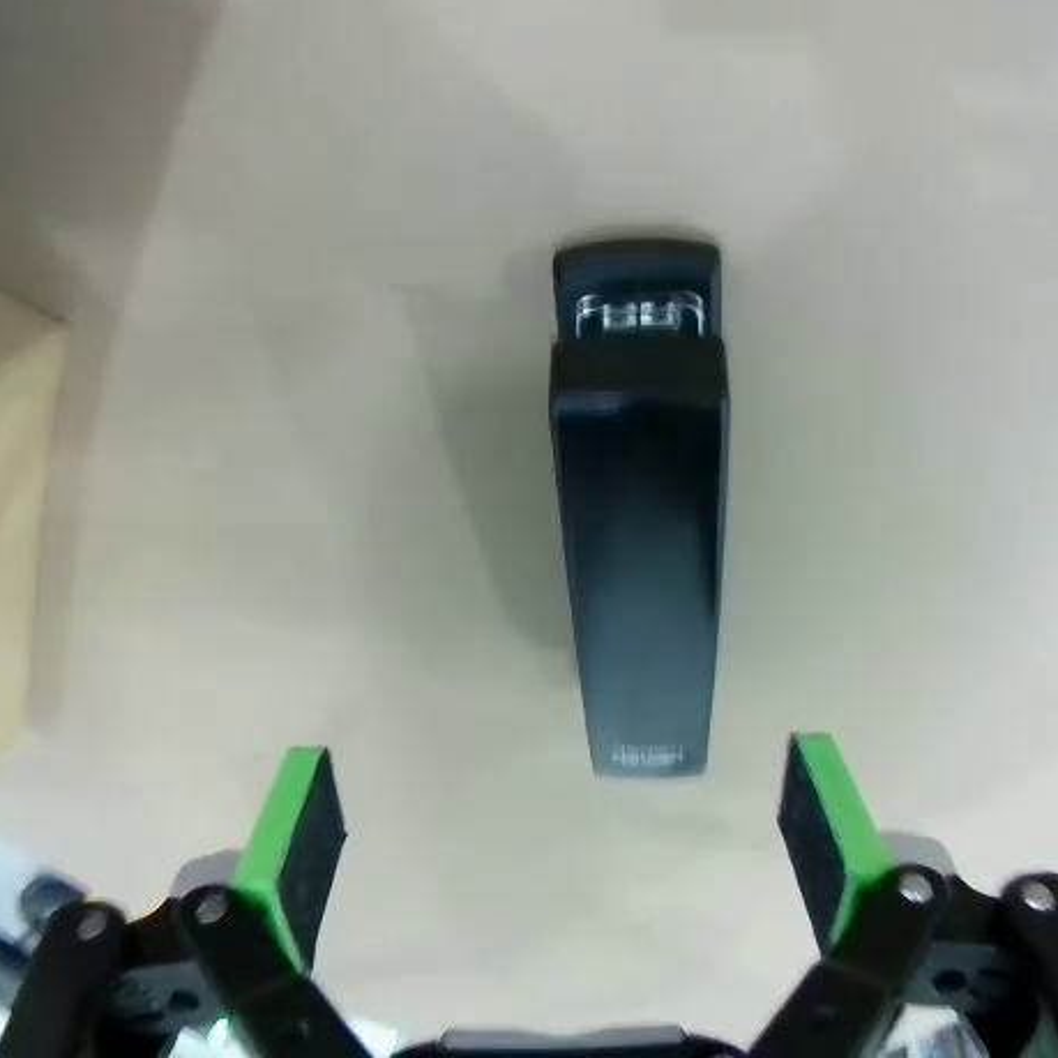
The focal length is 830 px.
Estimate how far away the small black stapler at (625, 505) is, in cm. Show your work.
Actual size ~ 2.7 cm
Edge pixels: (558, 505), (724, 505)
Size in pixels = 724 - 558 = 166 px
Distance = focal length * actual size / size in pixels = 830 * 2.7 / 166 = 13.5 cm
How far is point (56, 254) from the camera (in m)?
0.17
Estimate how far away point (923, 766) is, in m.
0.23
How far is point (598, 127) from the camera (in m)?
0.14
